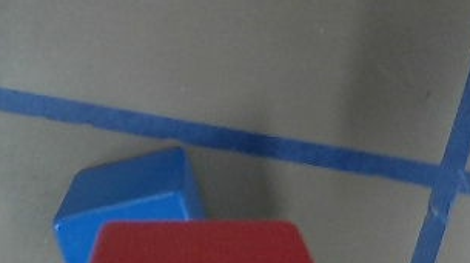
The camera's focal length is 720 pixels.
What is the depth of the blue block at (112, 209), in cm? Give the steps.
True size: about 5.9 cm
Opposite edges: (57, 243), (190, 164)
Size in pixels = sqrt((190 - 57)^2 + (243 - 164)^2) = 155 px
Distance from the camera = focal length * true size / size in pixels = 720 * 5.9 / 155 = 27.4 cm
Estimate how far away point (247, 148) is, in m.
0.297
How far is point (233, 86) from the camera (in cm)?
29.0
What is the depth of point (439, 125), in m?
0.289
